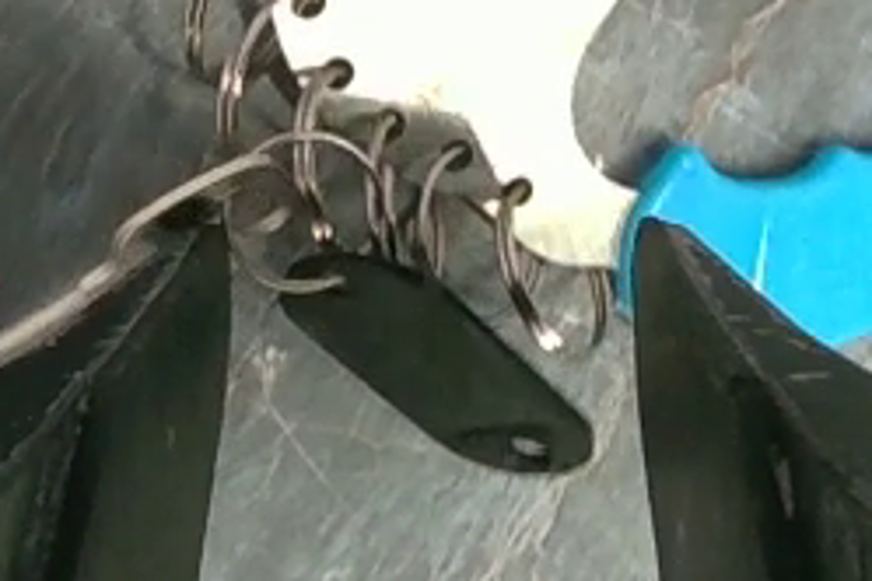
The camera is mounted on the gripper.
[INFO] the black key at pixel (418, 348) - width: 15 mm
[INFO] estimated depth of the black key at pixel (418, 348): 168 mm
